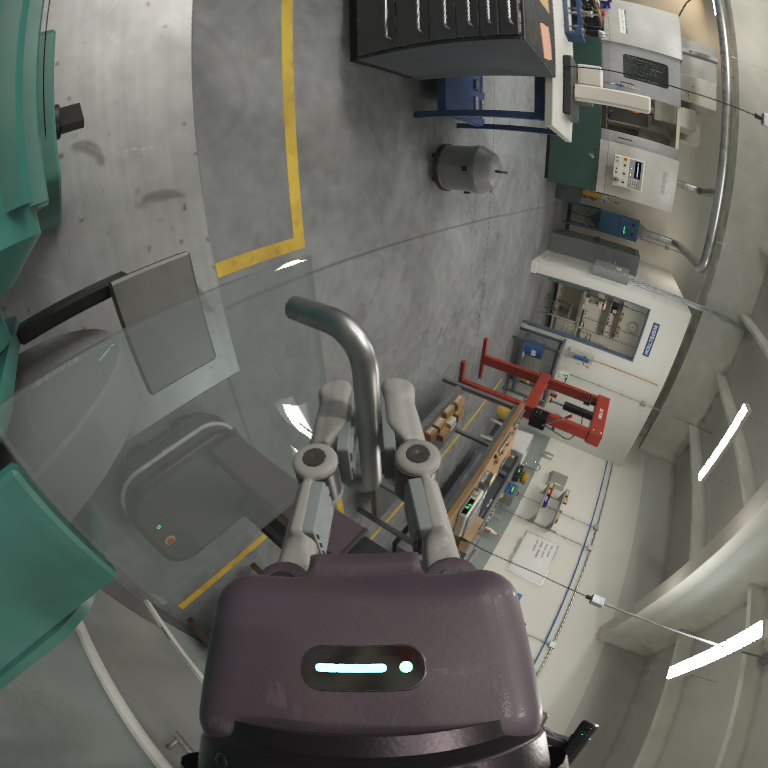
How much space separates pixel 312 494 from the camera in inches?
3.31

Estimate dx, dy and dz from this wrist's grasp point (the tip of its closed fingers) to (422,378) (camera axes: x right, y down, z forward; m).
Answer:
(0.346, -0.060, 2.931)

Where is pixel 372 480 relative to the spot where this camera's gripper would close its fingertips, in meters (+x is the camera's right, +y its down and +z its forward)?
(0.002, 0.024, 0.003)

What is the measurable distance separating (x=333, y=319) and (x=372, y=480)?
6.1 centimetres

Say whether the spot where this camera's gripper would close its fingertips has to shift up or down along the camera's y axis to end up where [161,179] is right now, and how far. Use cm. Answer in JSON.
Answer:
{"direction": "up", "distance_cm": 22.6}

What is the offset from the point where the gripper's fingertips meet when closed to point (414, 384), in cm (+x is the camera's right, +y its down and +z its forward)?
(26.7, -0.7, 284.0)

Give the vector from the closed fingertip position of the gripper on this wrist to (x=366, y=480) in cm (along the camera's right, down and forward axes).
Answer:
(-0.1, 2.4, 0.3)

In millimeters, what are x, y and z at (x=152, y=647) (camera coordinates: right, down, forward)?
(-924, 1052, 876)

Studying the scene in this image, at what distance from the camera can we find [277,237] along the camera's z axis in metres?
1.355

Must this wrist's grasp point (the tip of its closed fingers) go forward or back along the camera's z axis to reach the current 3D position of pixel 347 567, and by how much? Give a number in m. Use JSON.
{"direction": "back", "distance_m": 0.061}

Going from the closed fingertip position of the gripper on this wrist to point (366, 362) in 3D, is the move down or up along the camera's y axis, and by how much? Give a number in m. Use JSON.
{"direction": "up", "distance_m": 0.017}

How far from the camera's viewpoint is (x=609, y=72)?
2732 millimetres

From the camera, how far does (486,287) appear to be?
3.630m

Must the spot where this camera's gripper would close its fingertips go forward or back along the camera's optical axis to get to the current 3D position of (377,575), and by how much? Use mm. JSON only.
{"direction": "back", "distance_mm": 62}

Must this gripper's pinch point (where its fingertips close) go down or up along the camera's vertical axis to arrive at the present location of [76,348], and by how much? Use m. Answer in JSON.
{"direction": "up", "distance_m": 0.032}

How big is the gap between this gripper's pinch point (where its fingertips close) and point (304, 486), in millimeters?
40

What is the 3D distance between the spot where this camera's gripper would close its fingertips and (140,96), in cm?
39.1

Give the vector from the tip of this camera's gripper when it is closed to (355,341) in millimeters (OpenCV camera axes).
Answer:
(-2, -22, -28)
